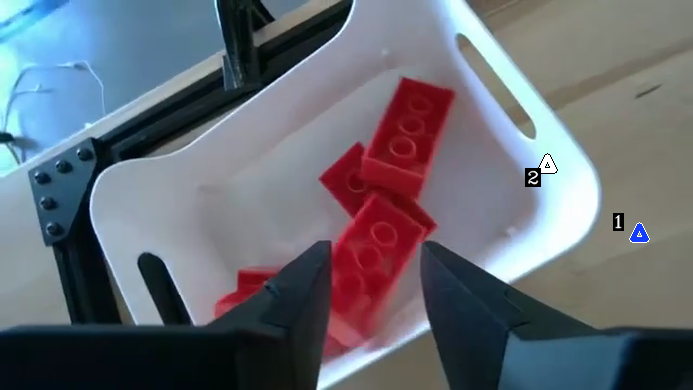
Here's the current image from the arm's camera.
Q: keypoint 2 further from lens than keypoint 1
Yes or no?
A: No
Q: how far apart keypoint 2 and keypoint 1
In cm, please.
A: 9.3
